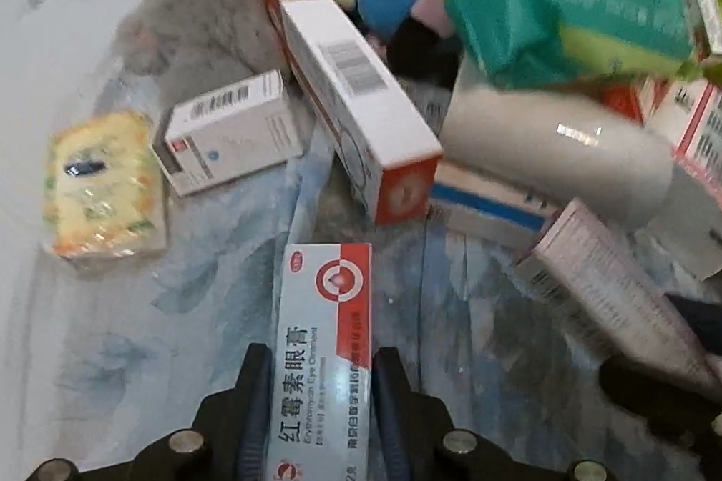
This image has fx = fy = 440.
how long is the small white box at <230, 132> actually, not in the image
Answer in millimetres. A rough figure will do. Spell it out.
sixty-one millimetres
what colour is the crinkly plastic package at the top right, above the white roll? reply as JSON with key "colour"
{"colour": "green"}
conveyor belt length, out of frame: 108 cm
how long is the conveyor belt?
108 cm
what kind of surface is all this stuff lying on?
It's lying on a blue-grey patterned surface that looks like fabric.
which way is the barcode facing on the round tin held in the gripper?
The gripper is holding a rectangular carton, not a round tin.
